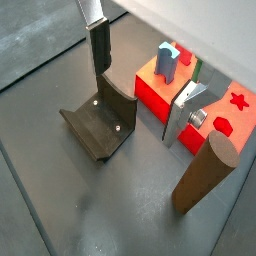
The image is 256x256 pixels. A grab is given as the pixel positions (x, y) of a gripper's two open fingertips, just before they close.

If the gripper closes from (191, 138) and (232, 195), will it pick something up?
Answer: Yes

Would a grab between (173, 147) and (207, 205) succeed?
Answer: No

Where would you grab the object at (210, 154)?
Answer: [[196, 139], [226, 194]]

